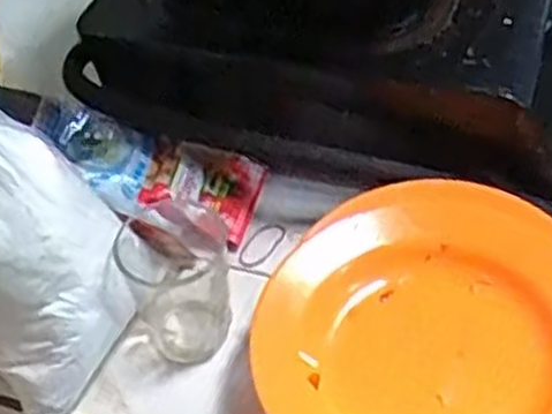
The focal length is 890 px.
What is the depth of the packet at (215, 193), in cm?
66.8
